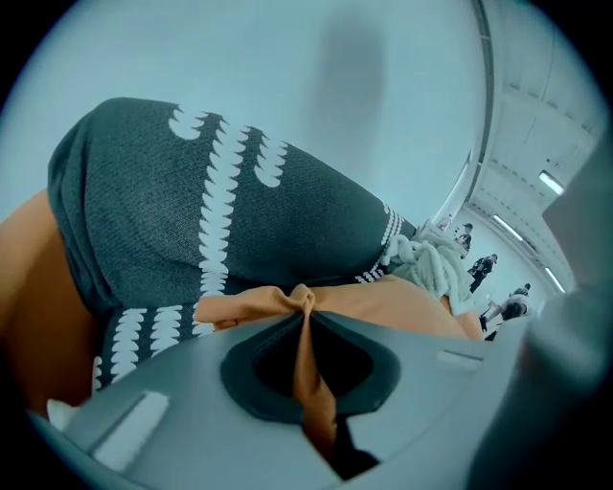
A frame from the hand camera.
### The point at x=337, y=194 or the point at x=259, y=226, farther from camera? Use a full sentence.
Seen from the camera, of the point at x=337, y=194 and the point at x=259, y=226 the further one is the point at x=337, y=194.

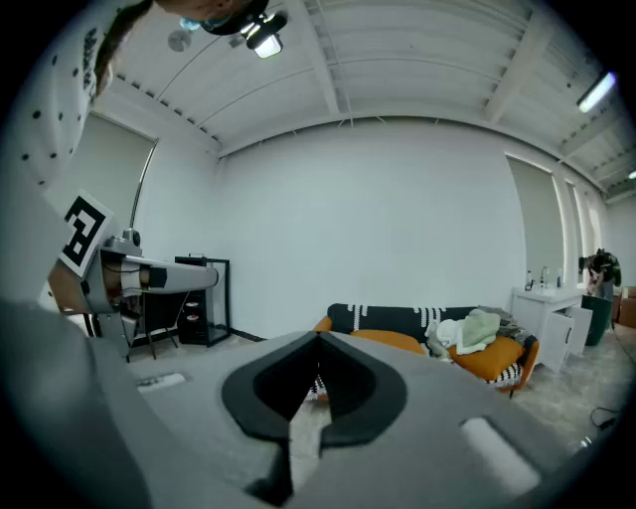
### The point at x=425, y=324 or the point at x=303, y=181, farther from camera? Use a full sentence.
Seen from the camera, of the point at x=425, y=324 and the point at x=303, y=181 the further one is the point at x=303, y=181.

